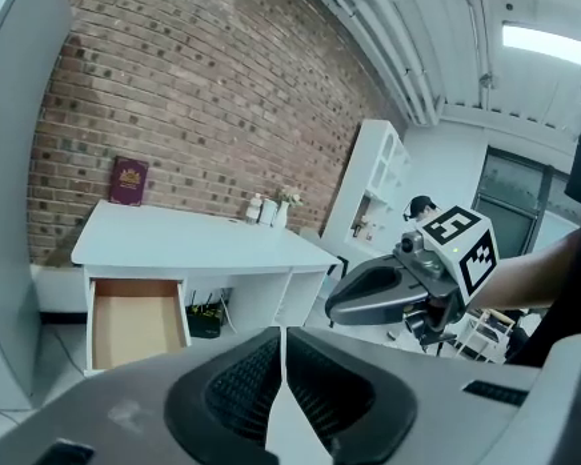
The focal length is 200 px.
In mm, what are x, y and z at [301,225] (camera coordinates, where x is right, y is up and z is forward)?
(105, 61, 1849)

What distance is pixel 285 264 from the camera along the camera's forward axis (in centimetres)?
91.4

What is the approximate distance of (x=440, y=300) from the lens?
0.182m

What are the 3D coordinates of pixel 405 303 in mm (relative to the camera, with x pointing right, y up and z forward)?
(119, -72, 187)

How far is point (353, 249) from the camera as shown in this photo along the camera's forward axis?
5.847 feet

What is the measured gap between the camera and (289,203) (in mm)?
1436

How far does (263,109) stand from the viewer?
1174 millimetres

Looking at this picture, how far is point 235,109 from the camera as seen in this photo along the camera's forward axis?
1.055m

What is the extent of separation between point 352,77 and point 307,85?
0.643m

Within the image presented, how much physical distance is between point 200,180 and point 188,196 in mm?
116

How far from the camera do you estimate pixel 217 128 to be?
1034mm

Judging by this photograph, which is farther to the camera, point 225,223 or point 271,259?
point 225,223

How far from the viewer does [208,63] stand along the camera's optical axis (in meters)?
0.841

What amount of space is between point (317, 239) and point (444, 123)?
2690 millimetres

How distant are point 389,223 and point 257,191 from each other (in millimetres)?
1951

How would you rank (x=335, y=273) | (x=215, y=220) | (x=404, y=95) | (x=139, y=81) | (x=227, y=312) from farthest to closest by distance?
(x=404, y=95)
(x=335, y=273)
(x=227, y=312)
(x=215, y=220)
(x=139, y=81)

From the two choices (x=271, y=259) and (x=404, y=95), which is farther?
(x=404, y=95)
